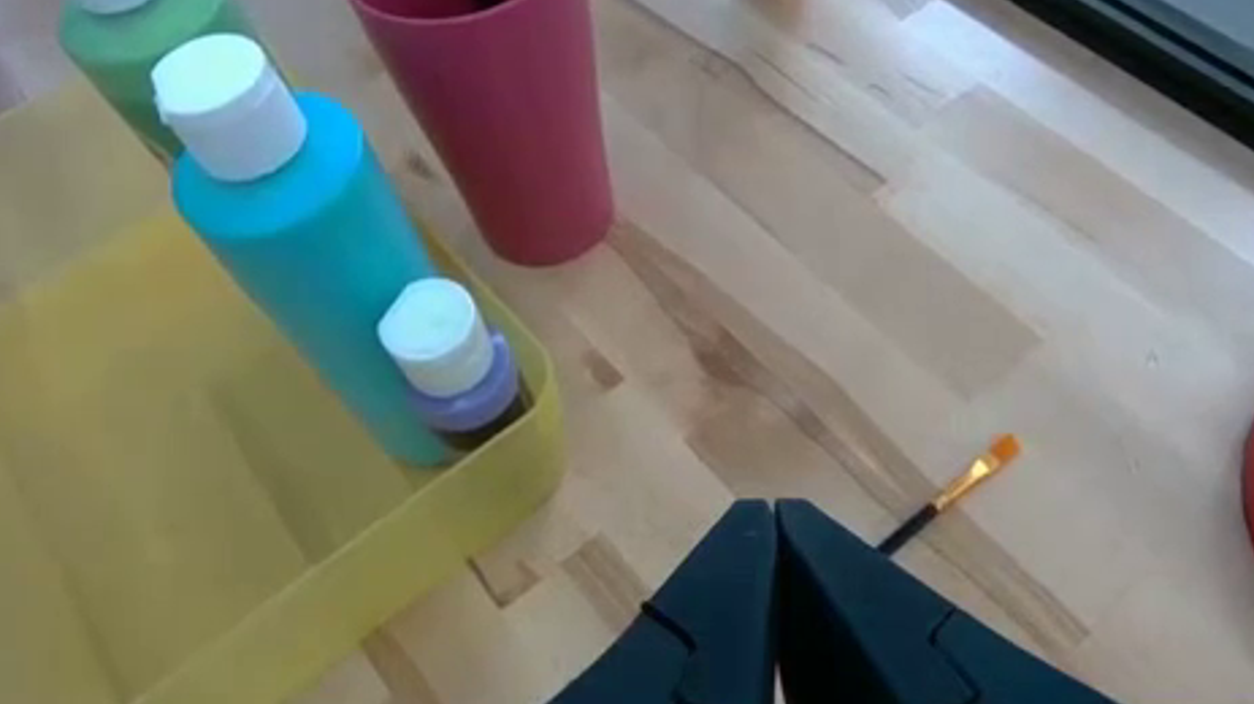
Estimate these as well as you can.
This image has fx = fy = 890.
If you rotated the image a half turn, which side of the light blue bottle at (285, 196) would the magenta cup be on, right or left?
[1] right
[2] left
2
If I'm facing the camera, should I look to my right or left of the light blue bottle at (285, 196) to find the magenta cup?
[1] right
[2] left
2
